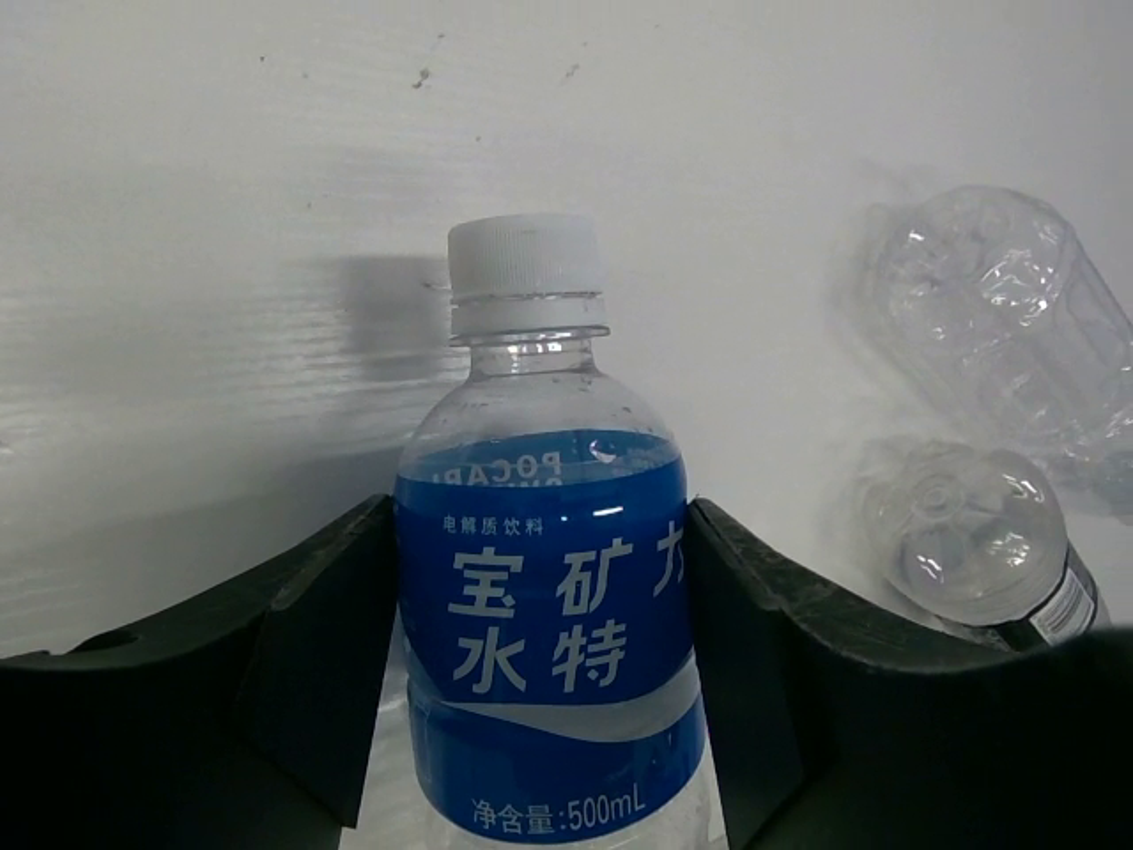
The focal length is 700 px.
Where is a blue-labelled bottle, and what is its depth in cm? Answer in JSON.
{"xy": [556, 712], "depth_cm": 11.6}
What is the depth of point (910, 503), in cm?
24.7
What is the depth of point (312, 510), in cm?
16.1
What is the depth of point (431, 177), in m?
0.170
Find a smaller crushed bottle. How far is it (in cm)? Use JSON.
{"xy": [965, 526], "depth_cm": 22.7}
